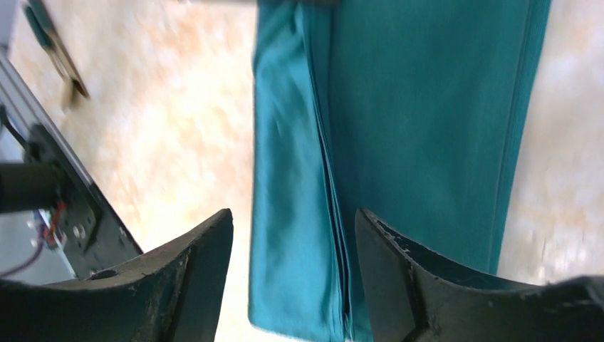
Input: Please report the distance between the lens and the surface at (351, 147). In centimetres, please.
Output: 19.4 cm or so.
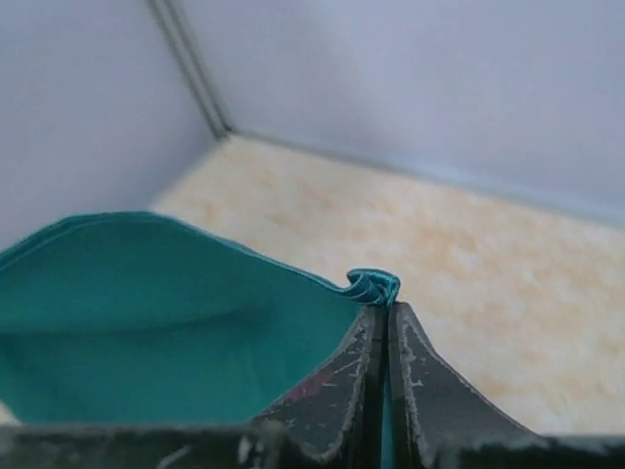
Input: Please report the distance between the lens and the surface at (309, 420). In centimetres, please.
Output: 7.8 cm or so.
